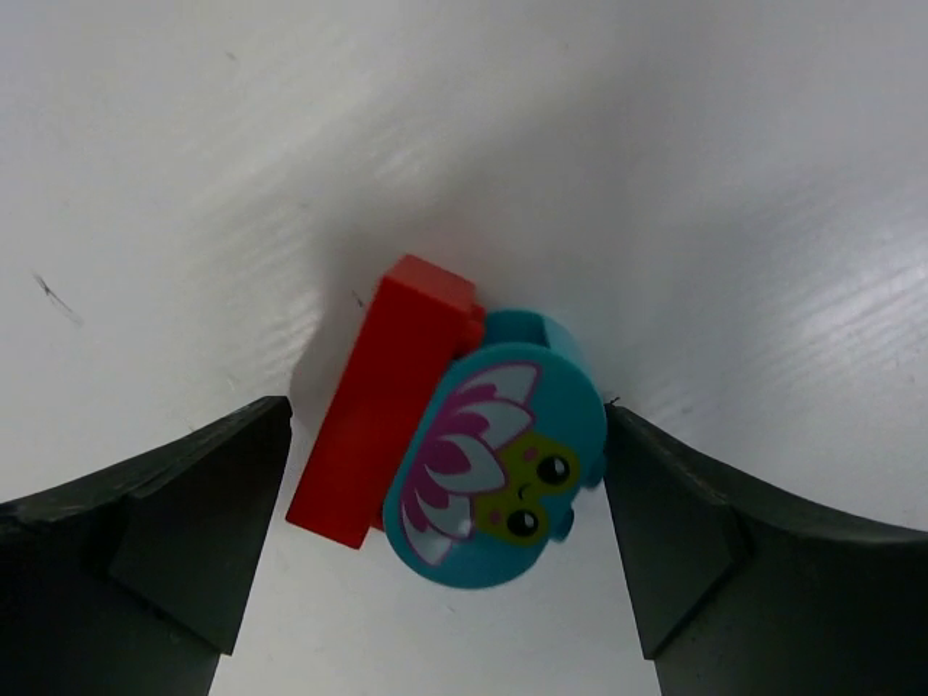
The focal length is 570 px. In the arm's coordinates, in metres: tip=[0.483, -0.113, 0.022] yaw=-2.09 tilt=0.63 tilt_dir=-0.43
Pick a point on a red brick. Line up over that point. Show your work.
Red brick: pixel (384, 399)
Going straight down, the gripper lands at: (440, 416)
Gap right in the picture ≈ -0.010 m
Gap up in the picture ≈ 0.013 m
Picture right, in the arm's axes = (cos(yaw), sin(yaw)) = (cos(-2.09), sin(-2.09)) = (-0.496, -0.868)
Picture up, in the arm's axes = (-sin(yaw), cos(yaw)) = (0.868, -0.496)
Move = gap right × picture right + gap up × picture up = -0.010 × (-0.496, -0.868) + 0.013 × (0.868, -0.496) = (0.016, 0.002) m
New position = tip + move = (0.483, -0.113) + (0.016, 0.002) = (0.499, -0.111) m
Distance to move = √(0.016² + 0.002²) = 0.016 m
Lined up already (within 0.02 m)? 0.016 < 0.02, so yes
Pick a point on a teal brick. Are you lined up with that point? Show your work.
Teal brick: pixel (500, 450)
Going straight down, the gripper lands at: (440, 416)
Gap right in the picture ≈ 0.016 m
Gap up in the picture ≈ 0.002 m
Picture right, in the arm's axes = (cos(yaw), sin(yaw)) = (cos(-2.09), sin(-2.09)) = (-0.496, -0.868)
Picture up, in the arm's axes = (-sin(yaw), cos(yaw)) = (0.868, -0.496)
Move = gap right × picture right + gap up × picture up = 0.016 × (-0.496, -0.868) + 0.002 × (0.868, -0.496) = (-0.006, -0.015) m
New position = tip + move = (0.483, -0.113) + (-0.006, -0.015) = (0.477, -0.128) m
Distance to move = √((-0.006)² + (-0.015)²) = 0.016 m
Lined up (within 0.02 m)? 0.016 < 0.02, so yes
